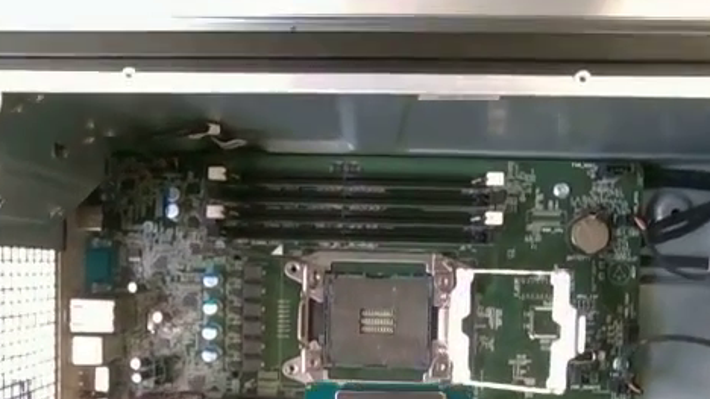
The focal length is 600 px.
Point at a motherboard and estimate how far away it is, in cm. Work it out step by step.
Location: (272, 275)
Endpoints: (127, 335), (629, 347)
Span in pixels = √((629 − 127)² + (347 − 335)²) = 502 px
Physical span ≈ 27.8 cm
Distance from the camera = focal length × physical span / span in pixels = 600 × 27.8 / 502 = 33.2 cm
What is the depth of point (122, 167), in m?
0.336
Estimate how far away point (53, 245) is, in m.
0.299
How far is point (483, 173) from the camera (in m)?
0.321
